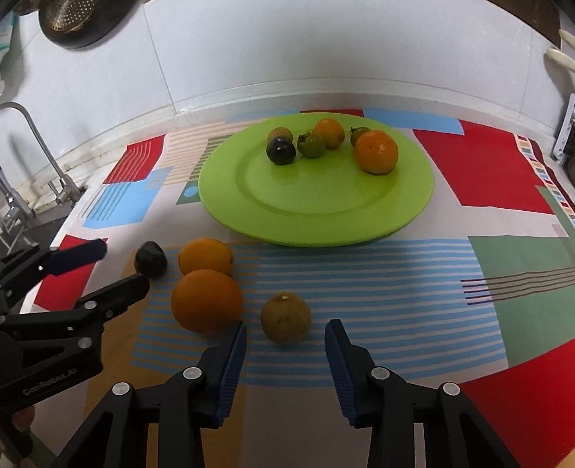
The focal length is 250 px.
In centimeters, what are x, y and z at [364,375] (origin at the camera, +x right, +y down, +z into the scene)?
(2.7, 4.8, 7.2)

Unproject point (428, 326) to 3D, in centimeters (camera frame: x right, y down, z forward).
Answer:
(8.6, 5.4, 12.5)

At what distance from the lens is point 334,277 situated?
0.157 metres

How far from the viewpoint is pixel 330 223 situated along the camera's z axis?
6.72 inches

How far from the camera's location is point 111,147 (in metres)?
0.348

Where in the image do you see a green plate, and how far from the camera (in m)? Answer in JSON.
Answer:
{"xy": [314, 208], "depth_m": 0.195}

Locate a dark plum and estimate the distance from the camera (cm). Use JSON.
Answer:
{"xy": [280, 151], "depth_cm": 22.8}

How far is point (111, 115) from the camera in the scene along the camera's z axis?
12.41 inches

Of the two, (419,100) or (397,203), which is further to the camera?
(419,100)

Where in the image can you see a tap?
(67, 188)

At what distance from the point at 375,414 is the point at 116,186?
367mm

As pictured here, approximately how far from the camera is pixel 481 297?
130mm

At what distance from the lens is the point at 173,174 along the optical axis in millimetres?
274

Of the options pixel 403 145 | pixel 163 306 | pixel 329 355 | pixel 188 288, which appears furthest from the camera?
pixel 403 145

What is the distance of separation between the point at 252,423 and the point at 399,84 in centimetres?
40.3

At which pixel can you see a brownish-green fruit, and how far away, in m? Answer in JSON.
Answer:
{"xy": [286, 317], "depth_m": 0.122}

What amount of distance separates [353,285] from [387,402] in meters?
0.096

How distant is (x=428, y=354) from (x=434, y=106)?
1.104ft

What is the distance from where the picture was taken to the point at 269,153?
0.234 m

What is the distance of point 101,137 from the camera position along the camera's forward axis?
1.119ft

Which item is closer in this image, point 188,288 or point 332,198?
point 188,288

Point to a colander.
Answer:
(80, 11)
